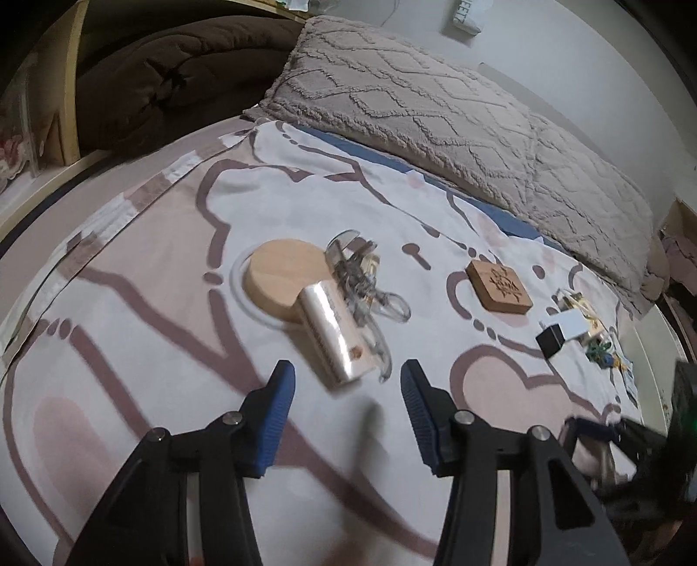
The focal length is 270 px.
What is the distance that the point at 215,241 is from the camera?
0.589 feet

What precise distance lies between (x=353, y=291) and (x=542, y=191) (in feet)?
2.220

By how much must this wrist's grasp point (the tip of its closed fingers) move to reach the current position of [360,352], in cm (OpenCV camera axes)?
(0.8, -0.6, 1.0)

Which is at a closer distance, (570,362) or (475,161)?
(570,362)

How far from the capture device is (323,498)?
9.8 cm

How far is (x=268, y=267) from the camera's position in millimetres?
168

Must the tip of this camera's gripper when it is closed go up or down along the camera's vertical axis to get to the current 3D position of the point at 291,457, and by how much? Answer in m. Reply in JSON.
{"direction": "down", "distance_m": 0.039}

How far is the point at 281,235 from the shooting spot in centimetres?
21.1

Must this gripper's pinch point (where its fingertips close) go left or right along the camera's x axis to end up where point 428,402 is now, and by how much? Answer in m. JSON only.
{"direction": "right", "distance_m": 0.029}

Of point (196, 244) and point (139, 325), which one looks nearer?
point (139, 325)

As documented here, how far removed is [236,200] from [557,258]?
47.0cm

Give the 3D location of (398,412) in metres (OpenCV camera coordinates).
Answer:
(0.030, 0.065, 0.142)

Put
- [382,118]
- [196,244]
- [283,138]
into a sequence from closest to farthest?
[196,244], [283,138], [382,118]

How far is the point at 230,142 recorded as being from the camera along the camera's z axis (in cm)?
21.6

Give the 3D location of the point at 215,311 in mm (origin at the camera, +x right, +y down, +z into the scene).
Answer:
(-76, 7, 143)

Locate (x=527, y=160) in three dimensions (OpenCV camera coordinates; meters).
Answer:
(0.467, -0.355, 0.503)

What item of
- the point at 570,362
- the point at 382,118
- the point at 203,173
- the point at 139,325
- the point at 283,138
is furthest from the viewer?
the point at 382,118

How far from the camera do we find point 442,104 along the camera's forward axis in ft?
1.436

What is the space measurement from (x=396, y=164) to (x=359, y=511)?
43.9 centimetres

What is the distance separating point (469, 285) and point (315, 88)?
18.86 inches

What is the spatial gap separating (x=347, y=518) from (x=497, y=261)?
0.342 meters

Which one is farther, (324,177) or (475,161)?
(475,161)

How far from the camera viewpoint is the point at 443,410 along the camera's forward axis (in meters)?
0.080

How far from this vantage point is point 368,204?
287mm

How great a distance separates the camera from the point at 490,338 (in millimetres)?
210

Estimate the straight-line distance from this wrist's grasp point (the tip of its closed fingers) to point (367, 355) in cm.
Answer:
1.8

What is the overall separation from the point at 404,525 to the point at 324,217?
249 millimetres
